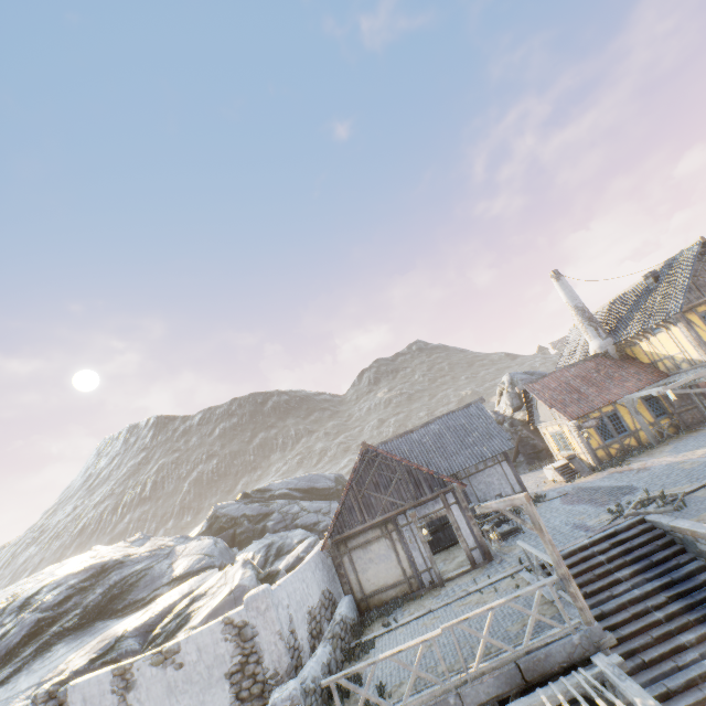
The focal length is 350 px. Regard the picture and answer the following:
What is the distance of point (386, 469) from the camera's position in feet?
48.4

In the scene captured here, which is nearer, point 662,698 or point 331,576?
point 662,698

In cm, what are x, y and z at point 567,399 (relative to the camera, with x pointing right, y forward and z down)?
(1288, 2119, 281)

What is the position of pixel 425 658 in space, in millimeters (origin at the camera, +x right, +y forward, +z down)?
(1949, 9523, 8229)

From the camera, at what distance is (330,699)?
368 inches

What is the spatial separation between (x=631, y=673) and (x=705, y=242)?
20722 millimetres

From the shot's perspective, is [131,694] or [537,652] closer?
[537,652]

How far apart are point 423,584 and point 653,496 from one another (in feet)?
29.7

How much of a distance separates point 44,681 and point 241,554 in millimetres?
12166

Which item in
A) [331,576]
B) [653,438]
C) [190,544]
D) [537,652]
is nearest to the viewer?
[537,652]

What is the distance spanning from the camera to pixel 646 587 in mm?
10258

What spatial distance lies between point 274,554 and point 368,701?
15787 mm

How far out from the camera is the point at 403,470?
14664 millimetres

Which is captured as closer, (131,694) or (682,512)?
(131,694)

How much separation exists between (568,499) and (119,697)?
18.3 m

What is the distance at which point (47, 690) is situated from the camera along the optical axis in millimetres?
9383

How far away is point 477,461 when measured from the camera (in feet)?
62.3

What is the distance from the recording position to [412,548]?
46.2ft

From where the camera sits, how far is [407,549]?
14.1 meters

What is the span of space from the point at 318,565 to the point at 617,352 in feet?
72.2

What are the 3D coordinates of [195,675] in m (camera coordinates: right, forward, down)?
(-4.16, 9.34, 8.53)

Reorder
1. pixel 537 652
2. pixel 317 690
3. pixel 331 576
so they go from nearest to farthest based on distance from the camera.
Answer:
pixel 537 652 → pixel 317 690 → pixel 331 576

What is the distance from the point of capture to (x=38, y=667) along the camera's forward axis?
46.8ft
